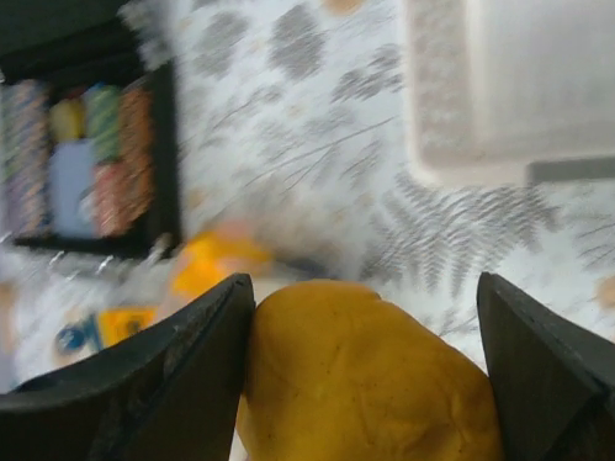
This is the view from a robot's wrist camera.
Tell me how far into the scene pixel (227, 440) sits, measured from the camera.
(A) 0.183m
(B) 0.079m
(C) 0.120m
C
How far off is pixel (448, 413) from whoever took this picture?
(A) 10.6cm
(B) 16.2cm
A
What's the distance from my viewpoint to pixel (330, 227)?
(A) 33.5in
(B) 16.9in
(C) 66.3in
B
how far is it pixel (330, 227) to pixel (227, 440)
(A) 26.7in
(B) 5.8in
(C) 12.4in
C
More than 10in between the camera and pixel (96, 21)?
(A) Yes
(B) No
A
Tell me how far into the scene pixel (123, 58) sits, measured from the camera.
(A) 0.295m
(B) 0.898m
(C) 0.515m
C
